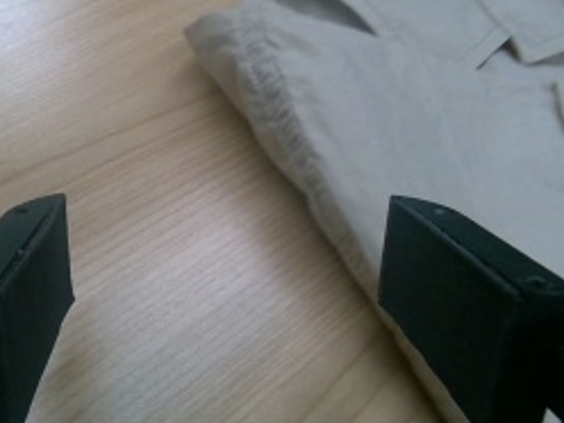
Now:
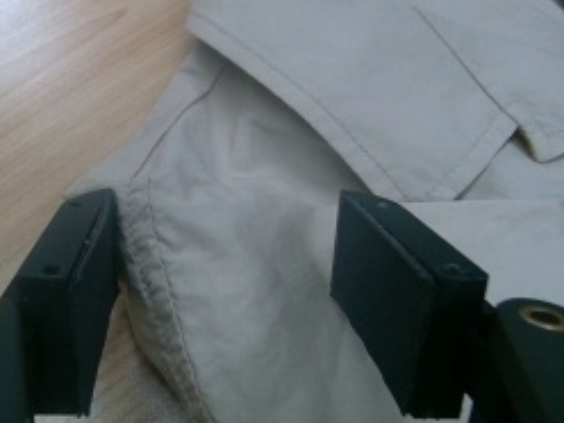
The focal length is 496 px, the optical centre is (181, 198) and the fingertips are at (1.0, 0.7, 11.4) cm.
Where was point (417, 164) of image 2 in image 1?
[438, 50]
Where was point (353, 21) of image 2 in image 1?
out of view
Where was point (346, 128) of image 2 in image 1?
[387, 20]
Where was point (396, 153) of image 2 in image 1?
[423, 41]
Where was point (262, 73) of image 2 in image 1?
out of view
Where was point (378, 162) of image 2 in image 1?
[410, 46]
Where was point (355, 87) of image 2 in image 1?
out of view
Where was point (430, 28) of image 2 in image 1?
out of view
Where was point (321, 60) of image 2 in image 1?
out of view
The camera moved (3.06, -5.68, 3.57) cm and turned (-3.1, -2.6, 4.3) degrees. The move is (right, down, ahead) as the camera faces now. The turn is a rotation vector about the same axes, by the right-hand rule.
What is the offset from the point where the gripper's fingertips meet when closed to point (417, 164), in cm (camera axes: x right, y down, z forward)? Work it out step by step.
Same point in image 1: (438, 50)
Lens distortion: small
With the camera's turn undone = (438, 50) rotated by (3.1, 2.6, -4.3) degrees = (459, -5)
Parallax in y = -5 - 164 = -169 px
Pixels from centre = -5 - 198 = -203 px
Depth = (focal length * move down - pixels from centre * move ahead) / parallax = (496 * (-5.68) - (-203) * 3.57) / (-169) = (-2817.28 - (-724.71)) / (-169) = -2092.57 / (-169) = 12.4 cm
Right of the camera = (x - centre x) * depth / focal length = (417 - 181) * 12.4 / 496 = 5.9 cm
Down from the camera = (y - centre y) * depth / focal length = (164 - 198) * 12.4 / 496 = -0.9 cm
Offset = (right, down, depth) - fingertips = (5.9, -0.9, 12.4) - (1.0, 0.7, 11.4) = (4.9, -1.6, 1.0) cm
Between the fingers? maybe
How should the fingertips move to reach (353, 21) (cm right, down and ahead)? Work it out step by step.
Same point in image 1: out of view, so can't triangulate
Depth ≈ 13.2 cm
Right of the camera = (x - centre x) * depth / focal length = (353 - 181) * 13.2 / 496 = 4.6 cm
Down from the camera = (y - centre y) * depth / focal length = (21 - 198) * 13.2 / 496 = -4.7 cm
Offset = (right, down, depth) - fingertips = (4.6, -4.7, 13.2) - (1.0, 0.7, 11.4) = (3.6, -5.4, 1.8) cm
Between the fingers? no
